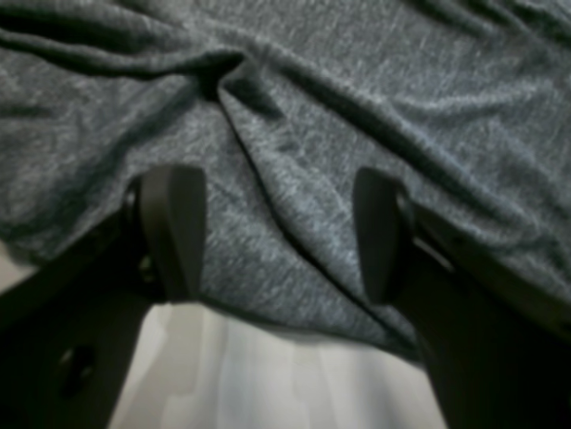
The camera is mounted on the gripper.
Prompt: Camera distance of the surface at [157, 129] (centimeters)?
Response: 17.2

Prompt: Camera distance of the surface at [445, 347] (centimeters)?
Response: 7.5

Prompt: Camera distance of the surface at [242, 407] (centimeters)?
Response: 16.7

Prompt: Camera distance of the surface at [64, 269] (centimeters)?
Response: 6.4

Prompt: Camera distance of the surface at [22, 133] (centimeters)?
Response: 15.1

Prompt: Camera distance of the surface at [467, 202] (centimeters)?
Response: 20.0

